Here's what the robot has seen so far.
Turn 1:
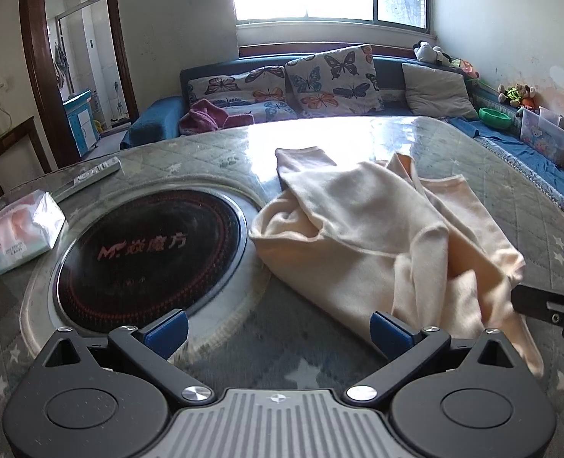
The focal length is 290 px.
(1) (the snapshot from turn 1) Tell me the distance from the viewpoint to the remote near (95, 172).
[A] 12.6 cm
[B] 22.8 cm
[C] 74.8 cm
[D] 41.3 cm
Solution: [D]
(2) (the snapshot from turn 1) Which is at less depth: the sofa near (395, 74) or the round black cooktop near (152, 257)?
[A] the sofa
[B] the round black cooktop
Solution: [B]
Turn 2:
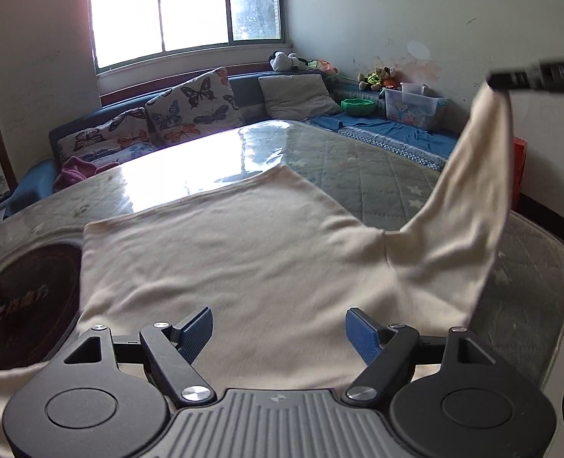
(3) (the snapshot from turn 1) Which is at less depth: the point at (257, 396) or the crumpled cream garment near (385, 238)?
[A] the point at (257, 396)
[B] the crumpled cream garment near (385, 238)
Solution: [A]
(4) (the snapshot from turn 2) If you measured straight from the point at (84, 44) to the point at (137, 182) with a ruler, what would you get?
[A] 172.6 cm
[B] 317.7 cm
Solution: [A]
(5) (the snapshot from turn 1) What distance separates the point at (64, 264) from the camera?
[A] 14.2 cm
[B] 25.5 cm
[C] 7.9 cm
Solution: [B]
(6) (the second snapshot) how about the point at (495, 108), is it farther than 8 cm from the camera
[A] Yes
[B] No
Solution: [A]
